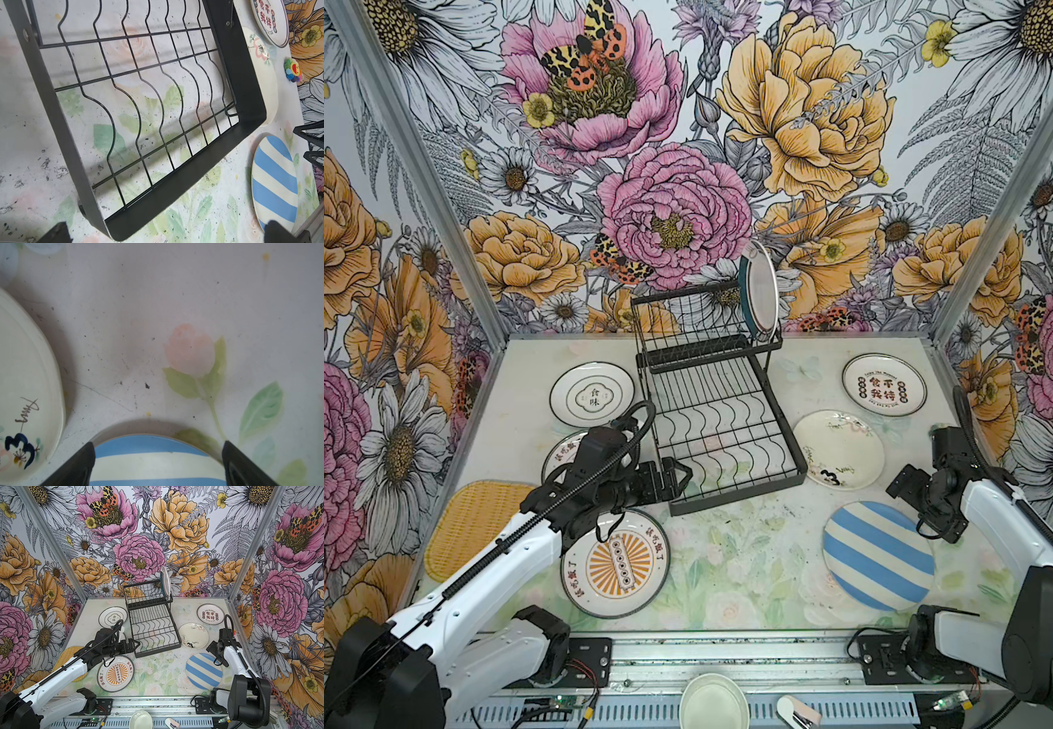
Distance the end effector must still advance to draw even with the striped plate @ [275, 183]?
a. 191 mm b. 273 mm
b. 273 mm
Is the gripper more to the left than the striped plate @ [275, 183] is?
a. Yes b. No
a. Yes
